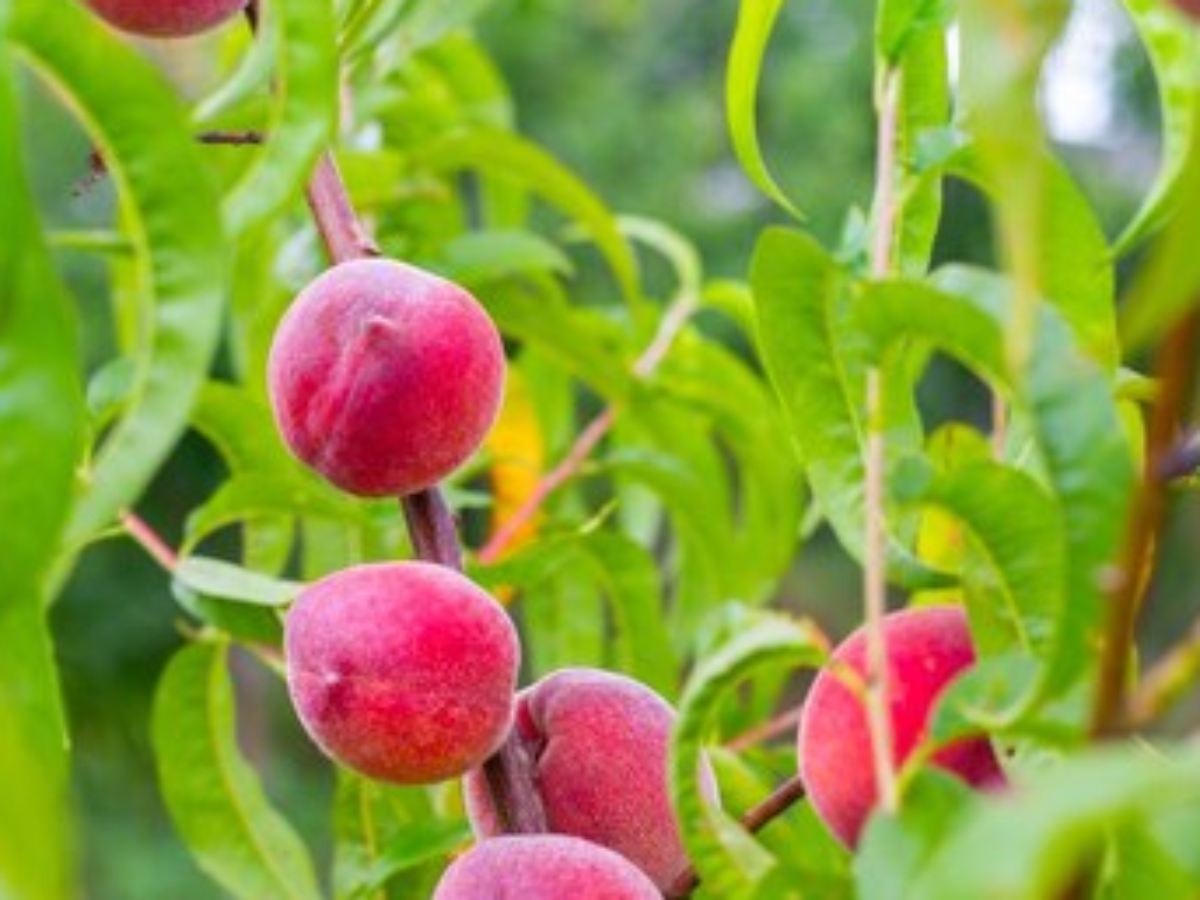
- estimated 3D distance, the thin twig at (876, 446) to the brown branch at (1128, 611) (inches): 6
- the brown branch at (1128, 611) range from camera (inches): 30
